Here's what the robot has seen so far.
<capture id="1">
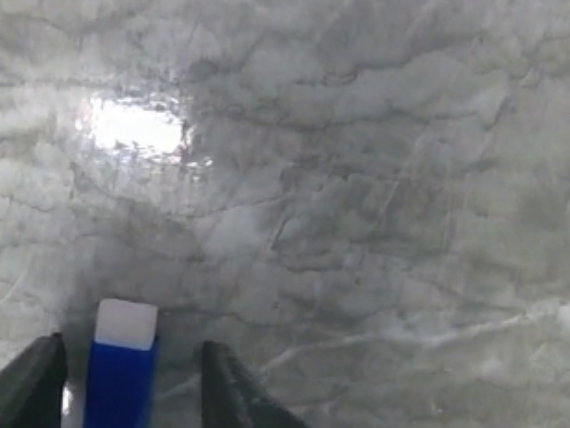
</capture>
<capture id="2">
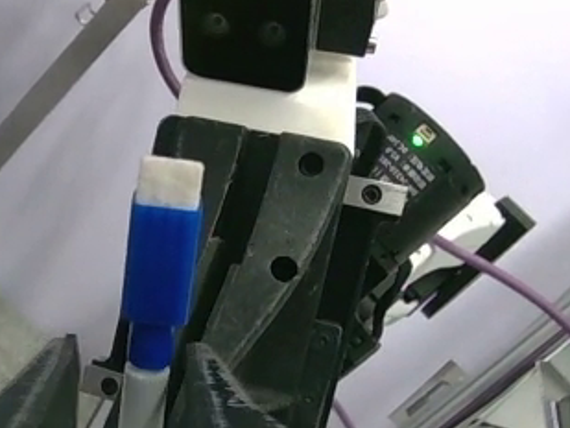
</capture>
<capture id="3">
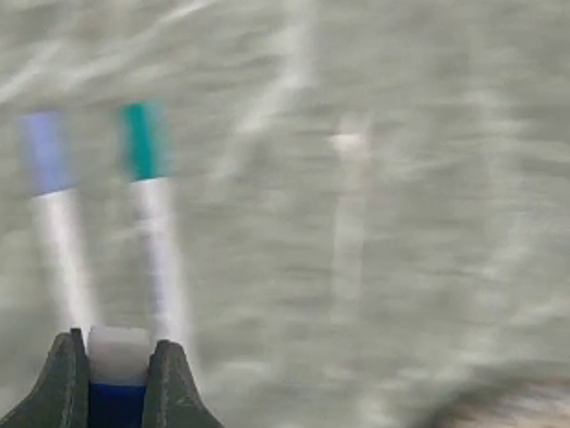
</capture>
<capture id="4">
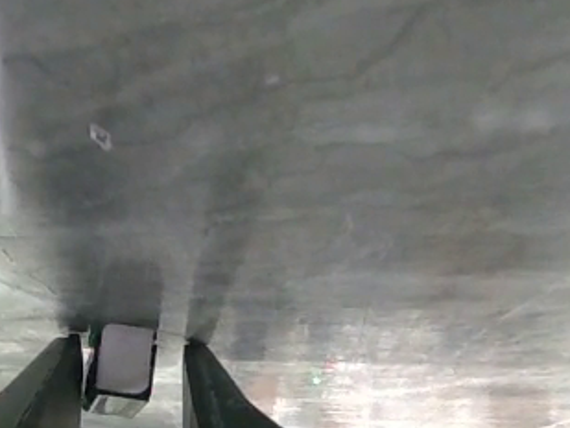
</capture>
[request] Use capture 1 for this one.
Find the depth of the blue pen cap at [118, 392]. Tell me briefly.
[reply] The blue pen cap at [118, 392] sits about 5.5 in away.
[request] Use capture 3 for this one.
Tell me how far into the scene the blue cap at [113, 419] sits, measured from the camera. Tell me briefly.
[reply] Roughly 3.7 in from the viewpoint.
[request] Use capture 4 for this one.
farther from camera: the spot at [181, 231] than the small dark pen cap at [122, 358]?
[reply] no
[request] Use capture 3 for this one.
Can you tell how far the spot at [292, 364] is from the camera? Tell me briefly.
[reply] About 12.4 in.
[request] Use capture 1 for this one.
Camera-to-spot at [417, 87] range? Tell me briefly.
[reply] About 5.8 in.
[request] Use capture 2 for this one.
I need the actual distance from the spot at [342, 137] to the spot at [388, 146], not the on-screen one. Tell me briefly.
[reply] About 3.0 in, straight-line.
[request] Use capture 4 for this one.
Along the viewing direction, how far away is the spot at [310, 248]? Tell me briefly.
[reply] 3.9 in, roughly.
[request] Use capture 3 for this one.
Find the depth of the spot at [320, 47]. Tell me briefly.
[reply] It's roughly 13.4 in from the lens.
